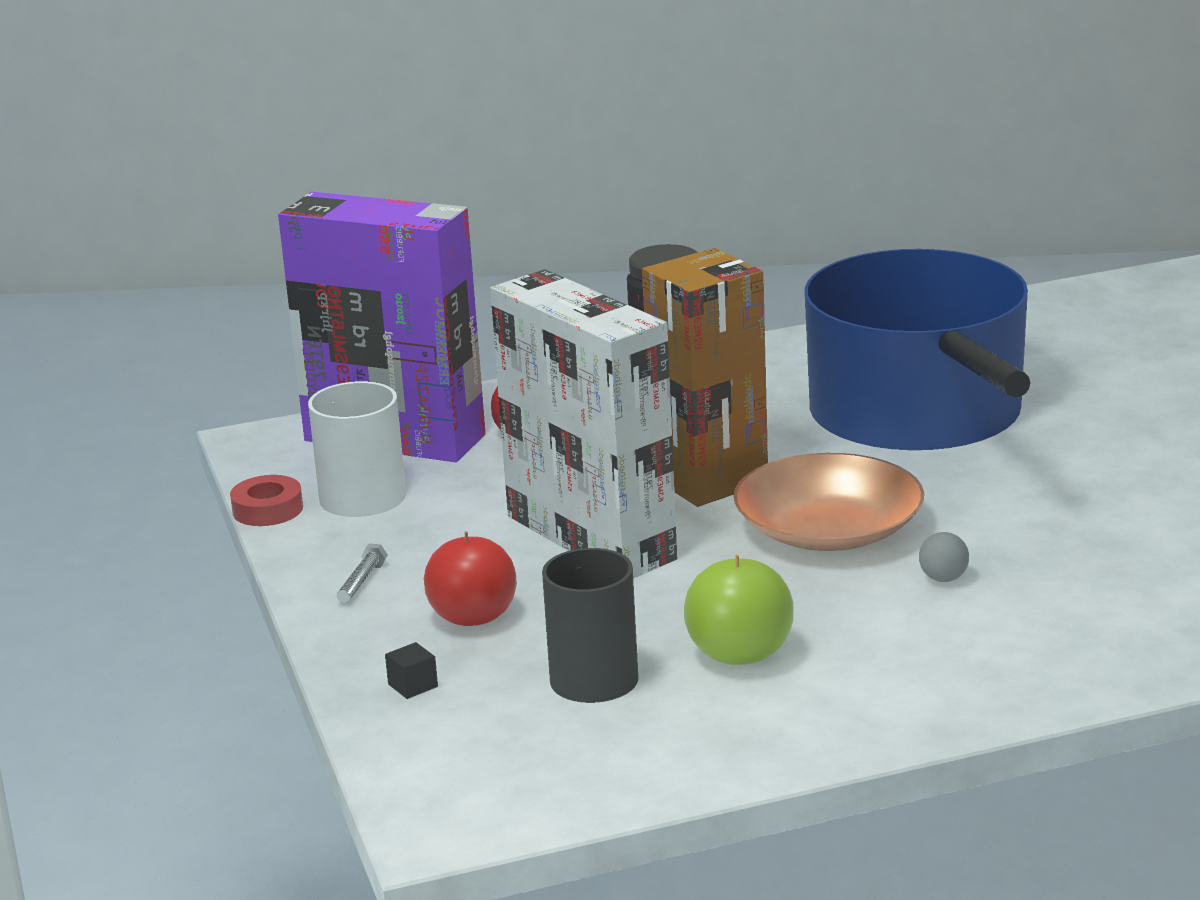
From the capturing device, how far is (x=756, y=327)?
6.674ft

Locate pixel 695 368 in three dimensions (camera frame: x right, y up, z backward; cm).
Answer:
(7.9, 6.8, -201.4)

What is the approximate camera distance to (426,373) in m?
2.14

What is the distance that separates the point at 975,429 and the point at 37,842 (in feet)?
4.62

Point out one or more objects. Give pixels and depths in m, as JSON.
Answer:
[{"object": "mug", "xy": [357, 448], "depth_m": 2.057}, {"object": "pot", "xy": [916, 367], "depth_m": 2.109}]

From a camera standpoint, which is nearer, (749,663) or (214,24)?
(749,663)

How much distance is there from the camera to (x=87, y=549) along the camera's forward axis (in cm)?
366.9

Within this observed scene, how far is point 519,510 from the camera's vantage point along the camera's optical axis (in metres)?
2.05

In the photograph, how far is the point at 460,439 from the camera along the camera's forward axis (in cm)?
217.1

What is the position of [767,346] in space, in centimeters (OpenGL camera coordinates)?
(16.4, 10.1, -237.1)

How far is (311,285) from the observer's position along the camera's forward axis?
2.15 meters

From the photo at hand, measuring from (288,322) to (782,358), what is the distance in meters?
2.23

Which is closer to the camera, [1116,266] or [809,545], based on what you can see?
[809,545]

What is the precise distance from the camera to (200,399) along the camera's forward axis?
4151mm

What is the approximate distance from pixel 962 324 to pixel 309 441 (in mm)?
622

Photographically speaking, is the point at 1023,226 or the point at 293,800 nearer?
the point at 293,800

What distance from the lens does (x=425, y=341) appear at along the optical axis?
2.13m

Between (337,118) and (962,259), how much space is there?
240.3 centimetres
